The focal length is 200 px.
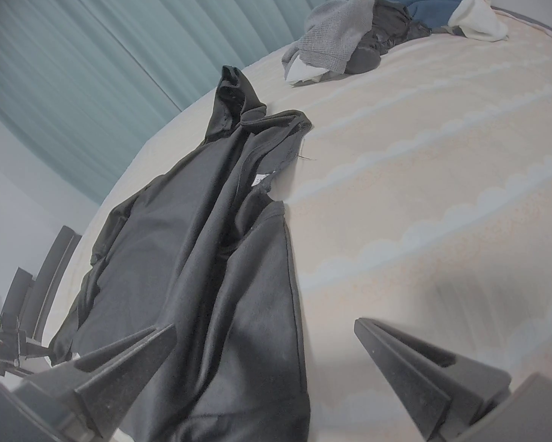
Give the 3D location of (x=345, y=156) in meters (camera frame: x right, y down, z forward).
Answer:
(0.061, -0.056, 0.163)

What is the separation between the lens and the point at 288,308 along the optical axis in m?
0.107

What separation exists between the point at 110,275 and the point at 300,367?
1.105ft

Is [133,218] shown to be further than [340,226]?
Yes

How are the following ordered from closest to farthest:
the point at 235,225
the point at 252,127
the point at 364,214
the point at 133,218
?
the point at 364,214 → the point at 235,225 → the point at 252,127 → the point at 133,218

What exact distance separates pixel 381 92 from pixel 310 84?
14.7 cm

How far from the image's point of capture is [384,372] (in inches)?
2.41

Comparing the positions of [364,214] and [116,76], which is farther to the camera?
[116,76]

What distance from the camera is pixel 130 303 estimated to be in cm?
18.3

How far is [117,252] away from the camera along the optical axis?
291mm

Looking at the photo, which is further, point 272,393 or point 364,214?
point 364,214

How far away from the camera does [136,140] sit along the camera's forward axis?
141.7 cm

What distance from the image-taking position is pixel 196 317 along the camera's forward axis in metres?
0.116

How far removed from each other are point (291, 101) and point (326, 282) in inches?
11.29

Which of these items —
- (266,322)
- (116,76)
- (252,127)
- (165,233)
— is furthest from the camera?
(116,76)

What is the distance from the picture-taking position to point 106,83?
996 mm

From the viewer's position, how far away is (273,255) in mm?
131

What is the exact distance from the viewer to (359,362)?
0.256 ft

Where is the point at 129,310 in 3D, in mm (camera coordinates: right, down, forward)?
(-168, 103, 177)

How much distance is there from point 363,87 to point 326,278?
249 millimetres

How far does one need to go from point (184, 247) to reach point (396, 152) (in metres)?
0.199

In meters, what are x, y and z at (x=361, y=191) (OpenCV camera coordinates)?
(0.062, -0.022, 0.136)

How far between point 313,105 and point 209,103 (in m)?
0.618
